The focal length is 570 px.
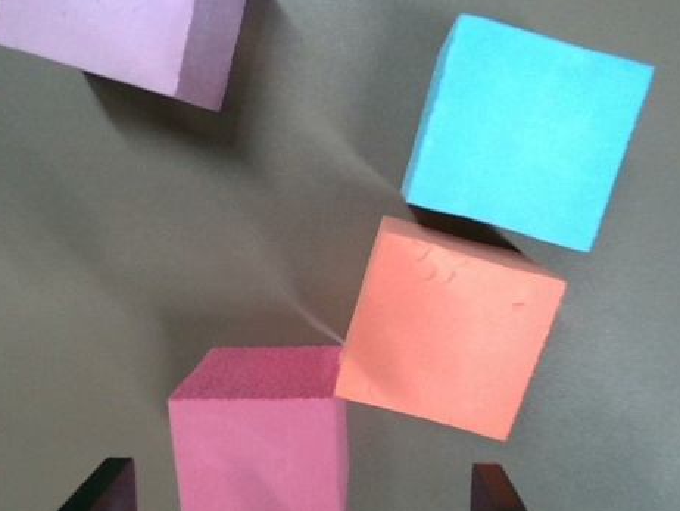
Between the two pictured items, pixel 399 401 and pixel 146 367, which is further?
pixel 146 367

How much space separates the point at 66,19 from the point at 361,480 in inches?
8.64

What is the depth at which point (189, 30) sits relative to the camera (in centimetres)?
17.9

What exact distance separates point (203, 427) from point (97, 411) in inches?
3.72

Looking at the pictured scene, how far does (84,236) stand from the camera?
0.252 meters

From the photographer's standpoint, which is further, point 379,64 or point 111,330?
point 111,330

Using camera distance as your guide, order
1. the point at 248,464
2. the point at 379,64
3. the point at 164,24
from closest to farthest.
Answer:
the point at 164,24 → the point at 248,464 → the point at 379,64

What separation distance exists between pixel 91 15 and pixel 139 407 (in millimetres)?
170

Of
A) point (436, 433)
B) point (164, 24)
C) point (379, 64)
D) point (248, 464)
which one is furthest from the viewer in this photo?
point (436, 433)

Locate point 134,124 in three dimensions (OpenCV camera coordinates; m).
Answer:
(-0.087, -0.055, 0.243)

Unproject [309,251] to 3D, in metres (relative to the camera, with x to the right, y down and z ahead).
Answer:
(-0.013, -0.002, 0.247)

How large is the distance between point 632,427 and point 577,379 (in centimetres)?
3.4

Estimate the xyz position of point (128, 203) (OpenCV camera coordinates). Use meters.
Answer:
(-0.092, -0.022, 0.249)

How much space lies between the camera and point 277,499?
0.662 feet

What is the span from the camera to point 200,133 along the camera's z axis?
0.242 m

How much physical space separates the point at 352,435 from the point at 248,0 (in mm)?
192

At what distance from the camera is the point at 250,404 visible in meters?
0.197

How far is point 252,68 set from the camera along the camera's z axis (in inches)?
9.32

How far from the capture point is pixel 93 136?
0.805ft

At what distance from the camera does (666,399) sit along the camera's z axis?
24.7 cm

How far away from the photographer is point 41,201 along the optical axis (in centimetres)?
25.1

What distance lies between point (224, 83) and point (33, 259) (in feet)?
0.388

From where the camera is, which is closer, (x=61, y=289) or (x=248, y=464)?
(x=248, y=464)
